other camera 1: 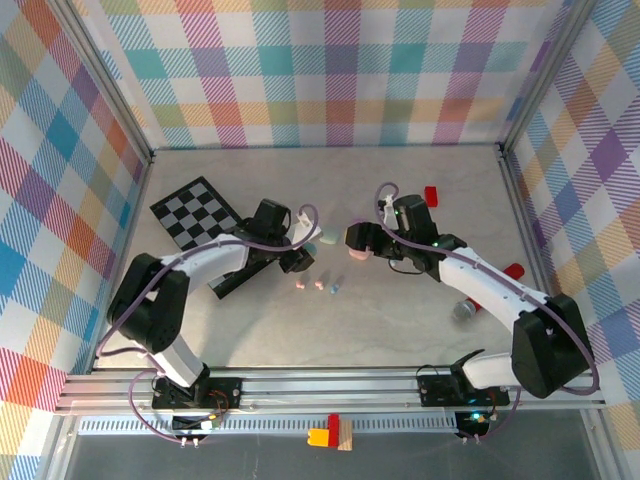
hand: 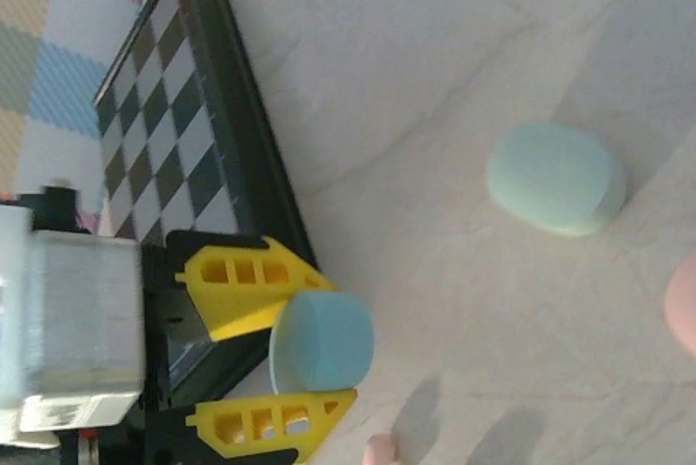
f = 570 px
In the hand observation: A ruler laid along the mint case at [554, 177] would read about 6 cm.
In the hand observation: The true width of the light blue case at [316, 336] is 4 cm.
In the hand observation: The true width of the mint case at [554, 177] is 4 cm.
